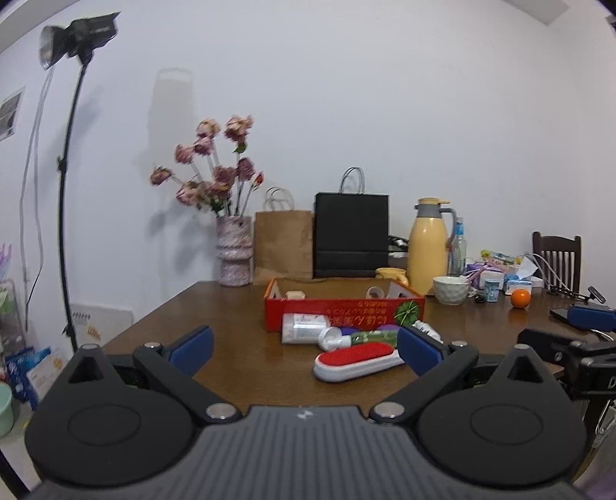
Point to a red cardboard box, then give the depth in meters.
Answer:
(343, 312), 0.555 meters

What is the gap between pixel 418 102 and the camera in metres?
1.019

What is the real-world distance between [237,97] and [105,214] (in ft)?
2.466

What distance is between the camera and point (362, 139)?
1.030 metres

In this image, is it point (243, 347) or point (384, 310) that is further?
point (384, 310)

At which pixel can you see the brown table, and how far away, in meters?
(239, 319), 0.625 meters

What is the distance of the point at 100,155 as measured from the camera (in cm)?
98.7

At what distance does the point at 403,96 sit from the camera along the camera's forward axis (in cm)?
101.5

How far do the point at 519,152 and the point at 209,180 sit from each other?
1.434 m

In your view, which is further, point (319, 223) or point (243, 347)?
point (319, 223)

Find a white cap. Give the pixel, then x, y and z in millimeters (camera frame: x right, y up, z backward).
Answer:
[342, 342], at (60, -143, -460)

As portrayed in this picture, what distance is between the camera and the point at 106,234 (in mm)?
1028

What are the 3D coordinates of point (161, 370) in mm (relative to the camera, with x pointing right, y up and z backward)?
(-45, -35, -75)

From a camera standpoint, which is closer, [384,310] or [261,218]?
[384,310]

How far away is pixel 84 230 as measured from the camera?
40.08 inches

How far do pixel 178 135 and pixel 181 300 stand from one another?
0.682 m

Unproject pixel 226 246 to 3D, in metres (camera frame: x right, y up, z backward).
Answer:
(-0.266, 0.034, -0.932)

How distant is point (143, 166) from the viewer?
1007 millimetres

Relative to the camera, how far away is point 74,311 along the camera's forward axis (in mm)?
1043

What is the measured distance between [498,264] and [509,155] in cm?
54.5
